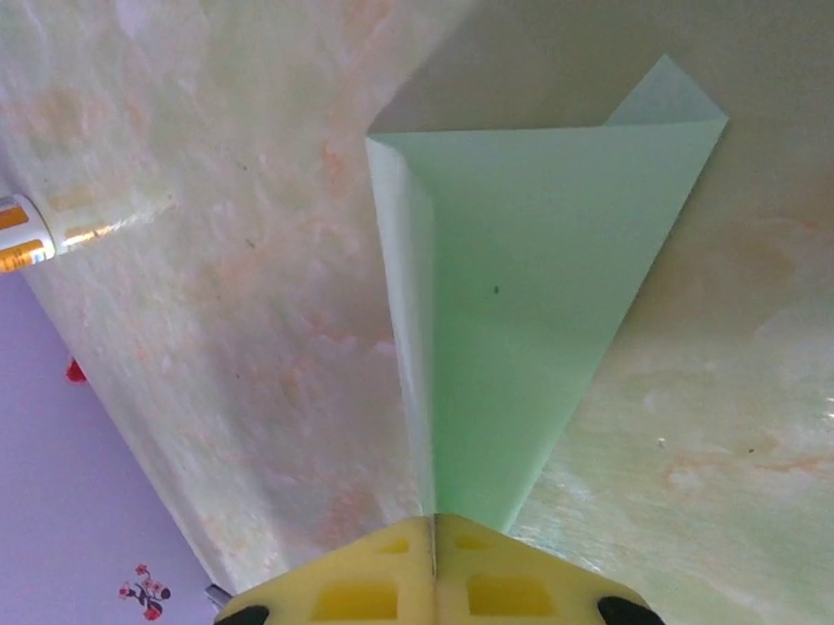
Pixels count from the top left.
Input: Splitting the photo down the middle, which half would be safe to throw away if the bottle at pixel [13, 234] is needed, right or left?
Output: right
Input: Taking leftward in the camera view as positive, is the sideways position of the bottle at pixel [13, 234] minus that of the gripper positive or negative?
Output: positive
